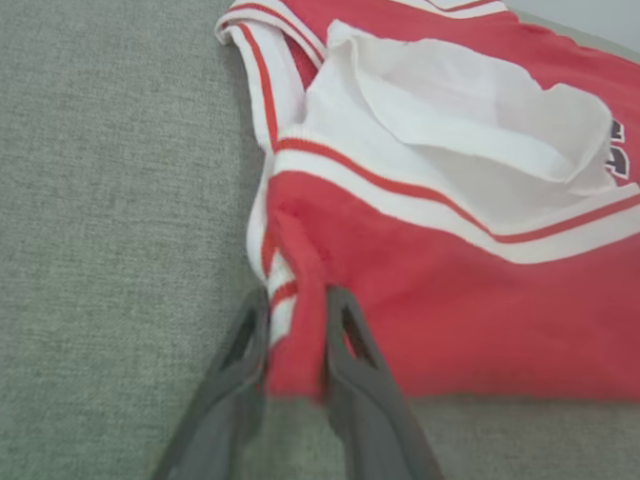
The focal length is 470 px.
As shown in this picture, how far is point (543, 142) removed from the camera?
6.48 inches

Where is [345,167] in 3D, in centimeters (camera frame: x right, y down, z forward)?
(0.8, -2.1, 13.7)

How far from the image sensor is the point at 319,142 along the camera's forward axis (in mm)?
140

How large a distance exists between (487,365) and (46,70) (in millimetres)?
174

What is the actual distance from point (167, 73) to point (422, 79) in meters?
0.096

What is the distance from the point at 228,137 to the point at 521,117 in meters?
0.106

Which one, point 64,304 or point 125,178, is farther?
point 125,178

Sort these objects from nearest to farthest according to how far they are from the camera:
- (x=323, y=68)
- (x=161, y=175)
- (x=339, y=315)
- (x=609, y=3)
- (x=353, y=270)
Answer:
(x=339, y=315) < (x=353, y=270) < (x=161, y=175) < (x=323, y=68) < (x=609, y=3)

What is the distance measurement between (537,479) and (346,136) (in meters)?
0.118

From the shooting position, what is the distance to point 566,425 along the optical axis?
0.144 meters

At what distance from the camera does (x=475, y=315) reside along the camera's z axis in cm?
13.3

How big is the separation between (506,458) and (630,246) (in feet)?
0.321

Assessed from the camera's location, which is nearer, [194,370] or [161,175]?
[194,370]

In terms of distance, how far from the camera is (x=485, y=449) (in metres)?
0.131

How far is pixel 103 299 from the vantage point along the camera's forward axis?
118mm

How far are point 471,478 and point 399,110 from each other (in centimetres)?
11.9

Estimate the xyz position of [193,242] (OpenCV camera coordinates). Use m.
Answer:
(-0.038, 0.001, 0.137)

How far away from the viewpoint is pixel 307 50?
0.187 metres

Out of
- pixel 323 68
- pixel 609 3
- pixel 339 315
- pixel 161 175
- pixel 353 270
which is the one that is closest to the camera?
pixel 339 315

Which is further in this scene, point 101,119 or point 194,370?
point 101,119

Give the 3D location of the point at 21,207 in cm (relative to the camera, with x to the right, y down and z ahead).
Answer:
(-8.4, -1.0, 12.6)

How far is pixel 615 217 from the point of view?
0.175m

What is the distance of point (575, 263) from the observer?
0.163 metres
